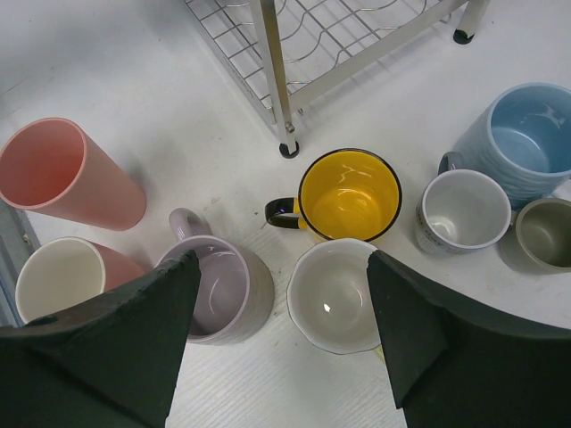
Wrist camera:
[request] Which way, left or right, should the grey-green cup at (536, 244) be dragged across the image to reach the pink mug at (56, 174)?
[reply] left
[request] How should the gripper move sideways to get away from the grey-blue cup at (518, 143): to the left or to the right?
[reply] left
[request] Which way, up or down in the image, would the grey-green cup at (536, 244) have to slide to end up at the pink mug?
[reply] up
